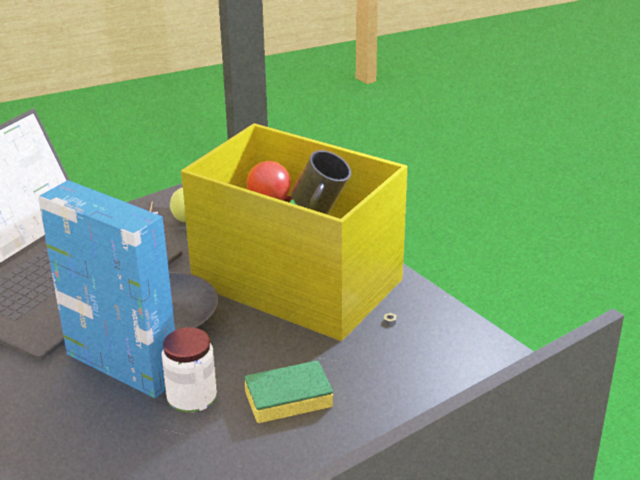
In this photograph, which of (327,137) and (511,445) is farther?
(327,137)

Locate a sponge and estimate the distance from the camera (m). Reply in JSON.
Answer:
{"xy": [288, 391], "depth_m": 1.432}

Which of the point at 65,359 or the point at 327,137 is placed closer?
the point at 65,359

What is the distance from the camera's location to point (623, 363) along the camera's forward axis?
247.6 centimetres

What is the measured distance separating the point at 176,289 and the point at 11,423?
1.193 ft

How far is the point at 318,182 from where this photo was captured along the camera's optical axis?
5.118ft

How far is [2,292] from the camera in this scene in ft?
5.50

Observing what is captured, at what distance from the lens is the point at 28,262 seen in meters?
1.75

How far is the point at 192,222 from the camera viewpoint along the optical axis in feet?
5.37

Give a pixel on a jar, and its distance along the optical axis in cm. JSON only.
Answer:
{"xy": [189, 370], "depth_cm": 139.2}

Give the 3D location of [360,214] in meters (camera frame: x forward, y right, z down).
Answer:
(1.504, 0.061, -0.038)

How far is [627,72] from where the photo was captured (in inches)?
157.32

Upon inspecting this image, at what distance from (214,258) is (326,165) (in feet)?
0.79

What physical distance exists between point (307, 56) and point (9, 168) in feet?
8.31

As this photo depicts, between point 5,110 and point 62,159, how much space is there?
49.9cm

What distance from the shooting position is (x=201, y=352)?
1.39 m

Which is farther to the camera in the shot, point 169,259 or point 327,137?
point 327,137

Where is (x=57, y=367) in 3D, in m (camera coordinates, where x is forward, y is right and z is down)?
(1.530, -0.401, 0.195)

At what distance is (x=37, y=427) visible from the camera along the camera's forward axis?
4.654 feet
